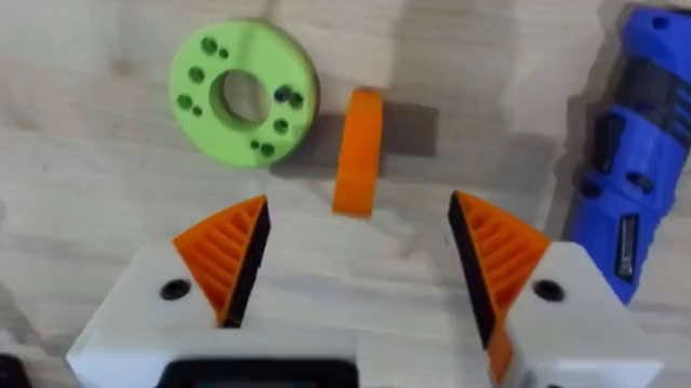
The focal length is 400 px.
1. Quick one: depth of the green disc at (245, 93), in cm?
25.7
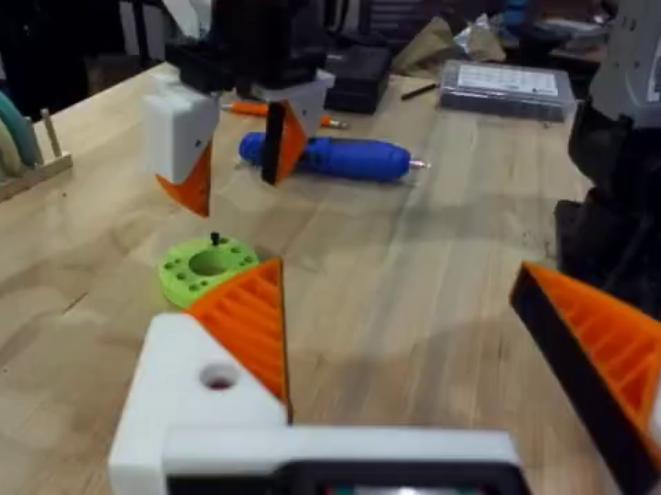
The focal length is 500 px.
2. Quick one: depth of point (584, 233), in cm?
44.9
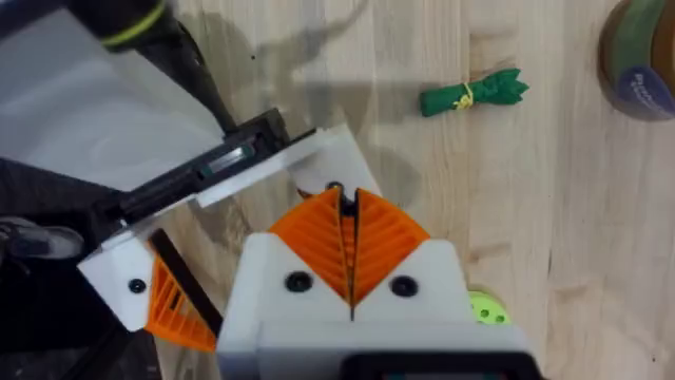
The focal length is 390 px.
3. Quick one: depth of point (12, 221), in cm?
123.6
